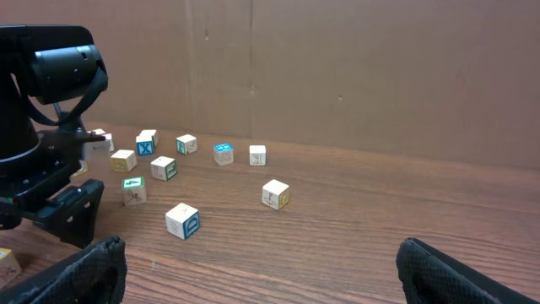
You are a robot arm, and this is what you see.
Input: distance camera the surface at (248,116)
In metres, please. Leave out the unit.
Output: 0.638
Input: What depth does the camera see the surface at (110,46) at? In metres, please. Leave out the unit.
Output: 0.647
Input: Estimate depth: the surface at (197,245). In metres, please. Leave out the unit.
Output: 0.342
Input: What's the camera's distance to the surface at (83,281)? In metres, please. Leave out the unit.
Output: 0.074
